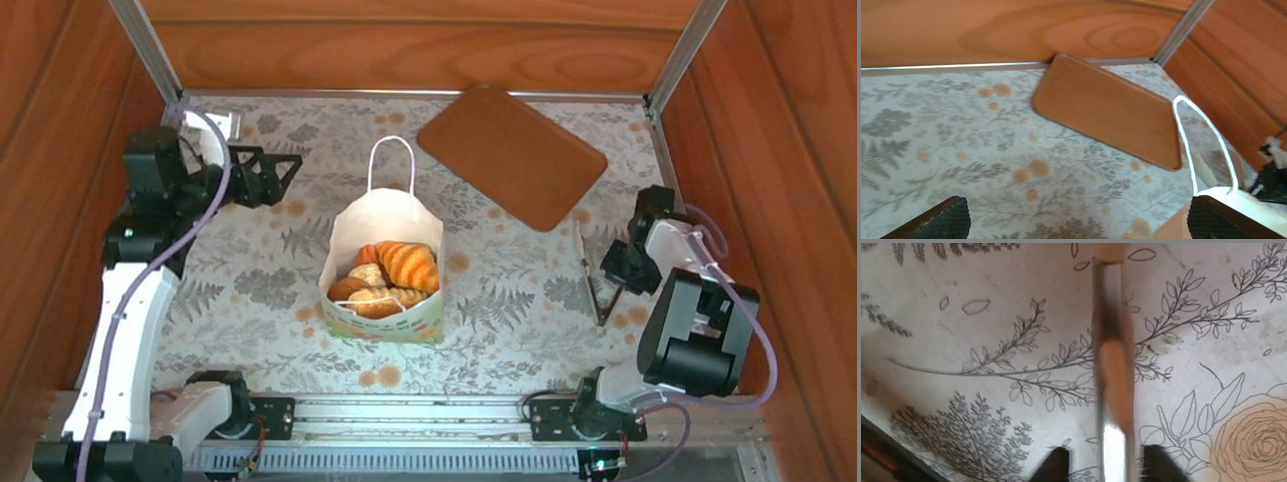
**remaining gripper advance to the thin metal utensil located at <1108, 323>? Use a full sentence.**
Measured along the approach axis, the fingertips are short of the thin metal utensil located at <1108, 323> by 1.3 inches.

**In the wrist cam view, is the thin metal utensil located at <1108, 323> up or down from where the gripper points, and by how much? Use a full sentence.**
Relative to where the jaws point in the wrist view, the thin metal utensil located at <1108, 323> is 0.9 inches up.

